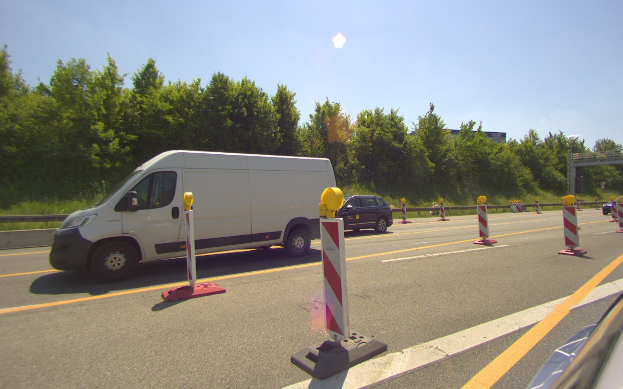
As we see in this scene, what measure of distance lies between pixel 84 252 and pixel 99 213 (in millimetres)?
726

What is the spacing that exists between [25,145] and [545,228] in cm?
3082

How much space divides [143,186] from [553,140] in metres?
76.6

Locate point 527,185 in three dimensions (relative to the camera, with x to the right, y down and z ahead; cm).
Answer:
(3327, -72, 4875)

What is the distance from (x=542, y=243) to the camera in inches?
407

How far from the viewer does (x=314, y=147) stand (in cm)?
3111

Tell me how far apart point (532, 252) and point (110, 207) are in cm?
1044

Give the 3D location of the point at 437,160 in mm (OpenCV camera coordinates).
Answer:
(16178, -3564, 39955)

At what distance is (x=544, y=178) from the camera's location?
5221 cm

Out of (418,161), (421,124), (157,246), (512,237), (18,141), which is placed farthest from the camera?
(421,124)

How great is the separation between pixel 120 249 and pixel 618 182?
90.8 m

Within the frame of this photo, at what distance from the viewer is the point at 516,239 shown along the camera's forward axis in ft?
36.5

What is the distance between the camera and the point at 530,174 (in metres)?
48.4

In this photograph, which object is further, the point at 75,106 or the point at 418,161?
the point at 418,161

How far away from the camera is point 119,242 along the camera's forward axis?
5.87 metres

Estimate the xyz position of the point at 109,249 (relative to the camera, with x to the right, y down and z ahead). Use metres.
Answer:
(-3.52, 1.01, 5.72)

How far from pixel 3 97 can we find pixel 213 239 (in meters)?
24.1

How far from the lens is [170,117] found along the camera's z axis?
80.7 ft

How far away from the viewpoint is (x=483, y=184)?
43602mm

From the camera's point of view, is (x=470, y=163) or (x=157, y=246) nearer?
(x=157, y=246)

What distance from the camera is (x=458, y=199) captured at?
36.9 meters

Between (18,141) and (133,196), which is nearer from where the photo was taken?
(133,196)

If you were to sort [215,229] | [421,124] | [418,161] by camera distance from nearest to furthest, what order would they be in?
[215,229] < [418,161] < [421,124]
